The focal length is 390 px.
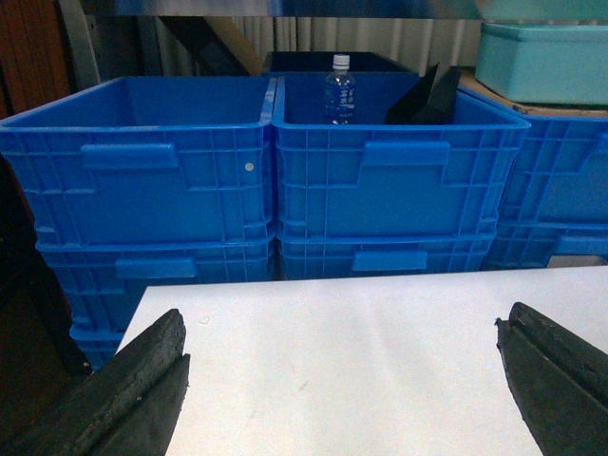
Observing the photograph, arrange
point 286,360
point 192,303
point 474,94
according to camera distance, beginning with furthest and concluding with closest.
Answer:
point 474,94
point 192,303
point 286,360

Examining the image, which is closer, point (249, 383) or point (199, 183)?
point (249, 383)

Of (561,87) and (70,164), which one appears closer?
(70,164)

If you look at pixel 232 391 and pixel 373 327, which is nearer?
pixel 232 391

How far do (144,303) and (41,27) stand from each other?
0.556 meters

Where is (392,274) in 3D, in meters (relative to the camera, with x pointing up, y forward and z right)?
(-0.051, 0.554, 0.115)

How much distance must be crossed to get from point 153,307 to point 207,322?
0.256 feet

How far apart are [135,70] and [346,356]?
3.009 feet

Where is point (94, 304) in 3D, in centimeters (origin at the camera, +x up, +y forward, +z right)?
(-9.3, 54.3, -30.9)

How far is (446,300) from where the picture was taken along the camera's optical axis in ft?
1.620

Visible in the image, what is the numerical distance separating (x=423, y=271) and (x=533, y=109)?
0.912 ft

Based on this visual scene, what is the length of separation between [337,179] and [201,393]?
0.282 metres

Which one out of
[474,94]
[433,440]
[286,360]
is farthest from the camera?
[474,94]

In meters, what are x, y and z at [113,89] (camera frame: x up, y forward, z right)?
(0.269, 0.687, -0.358)

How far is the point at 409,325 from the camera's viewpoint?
1.495ft

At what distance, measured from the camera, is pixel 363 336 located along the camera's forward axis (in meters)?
0.440

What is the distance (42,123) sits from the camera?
0.482 m

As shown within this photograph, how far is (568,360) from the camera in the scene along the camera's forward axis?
79 mm

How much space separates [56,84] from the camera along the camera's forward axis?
0.718 meters

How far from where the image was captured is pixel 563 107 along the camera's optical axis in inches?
21.91

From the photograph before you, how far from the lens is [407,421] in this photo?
0.347m

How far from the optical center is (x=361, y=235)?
0.522 meters

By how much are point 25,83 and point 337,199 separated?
65.5 centimetres
